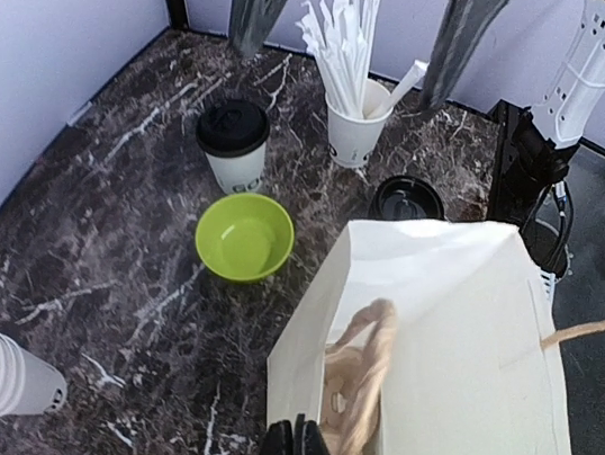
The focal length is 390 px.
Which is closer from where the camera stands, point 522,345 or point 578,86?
point 522,345

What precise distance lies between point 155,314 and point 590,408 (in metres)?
0.587

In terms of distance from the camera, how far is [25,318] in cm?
42.1

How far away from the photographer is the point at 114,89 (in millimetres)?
640

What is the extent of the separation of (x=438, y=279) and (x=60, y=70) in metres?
0.674

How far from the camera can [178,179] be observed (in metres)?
0.537

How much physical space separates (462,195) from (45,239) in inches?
24.45

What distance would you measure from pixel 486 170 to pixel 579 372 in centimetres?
33.6

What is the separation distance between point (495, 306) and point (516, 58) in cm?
56.5

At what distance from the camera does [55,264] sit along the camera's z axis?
1.518ft

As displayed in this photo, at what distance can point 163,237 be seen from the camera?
49.0 cm

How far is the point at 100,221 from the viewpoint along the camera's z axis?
49.9 centimetres

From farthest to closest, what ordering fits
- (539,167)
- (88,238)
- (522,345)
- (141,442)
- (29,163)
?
(29,163)
(88,238)
(539,167)
(141,442)
(522,345)

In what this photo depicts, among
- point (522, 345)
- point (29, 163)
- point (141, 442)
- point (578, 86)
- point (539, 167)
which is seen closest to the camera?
point (522, 345)

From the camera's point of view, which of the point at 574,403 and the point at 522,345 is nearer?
the point at 522,345

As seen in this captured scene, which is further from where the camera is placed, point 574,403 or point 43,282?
point 43,282

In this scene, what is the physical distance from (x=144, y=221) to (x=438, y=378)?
0.420 m

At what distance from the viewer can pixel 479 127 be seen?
61.3 centimetres

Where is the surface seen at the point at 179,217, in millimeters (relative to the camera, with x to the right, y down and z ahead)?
(-167, -13, 506)

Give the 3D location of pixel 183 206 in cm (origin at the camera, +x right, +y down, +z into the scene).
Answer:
(-16.3, -2.9, 51.5)

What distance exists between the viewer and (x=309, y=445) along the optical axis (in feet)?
0.247

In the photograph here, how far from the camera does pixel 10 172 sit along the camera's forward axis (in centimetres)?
52.3

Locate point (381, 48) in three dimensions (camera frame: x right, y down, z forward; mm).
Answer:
(156, -345, 686)
